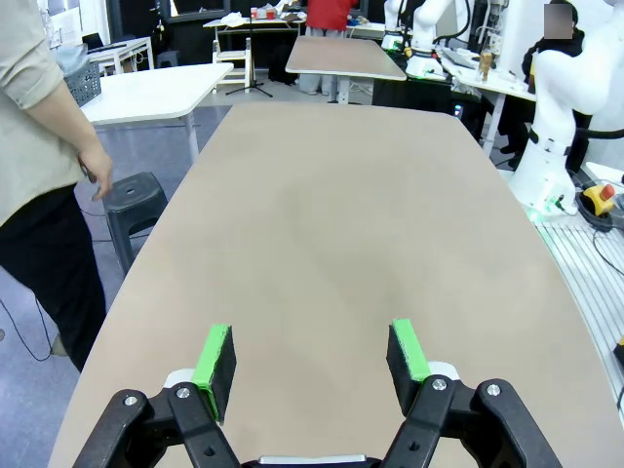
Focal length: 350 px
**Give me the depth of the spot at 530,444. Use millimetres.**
71

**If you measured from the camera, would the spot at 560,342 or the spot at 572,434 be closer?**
spot at 572,434

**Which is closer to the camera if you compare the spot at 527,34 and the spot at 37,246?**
spot at 37,246

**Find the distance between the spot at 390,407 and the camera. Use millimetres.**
296

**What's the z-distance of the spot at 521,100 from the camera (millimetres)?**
1972

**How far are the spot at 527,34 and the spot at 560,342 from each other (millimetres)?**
3367

